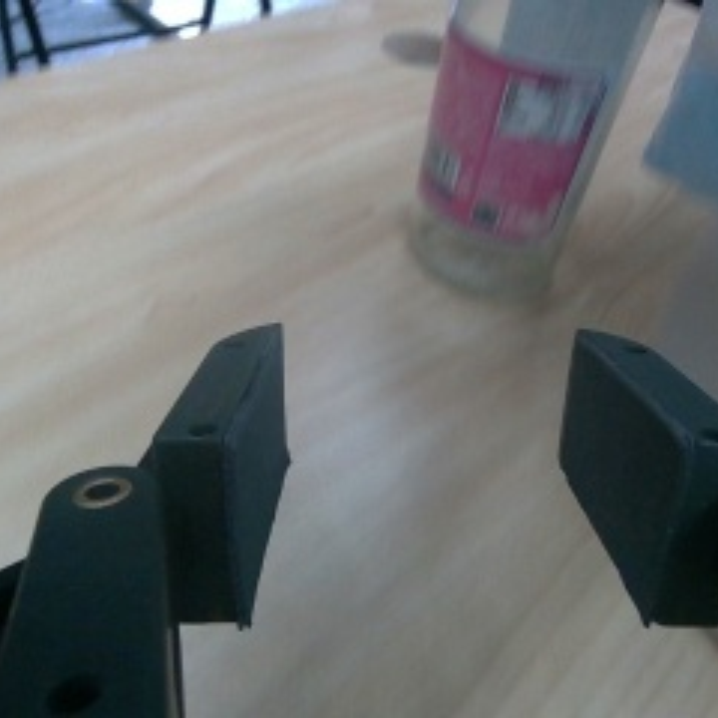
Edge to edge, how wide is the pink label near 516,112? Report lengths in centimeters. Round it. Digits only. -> 5
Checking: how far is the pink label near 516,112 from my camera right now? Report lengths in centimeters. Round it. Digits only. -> 20
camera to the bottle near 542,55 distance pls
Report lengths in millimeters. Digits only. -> 189
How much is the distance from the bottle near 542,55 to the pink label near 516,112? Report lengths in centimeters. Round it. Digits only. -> 2
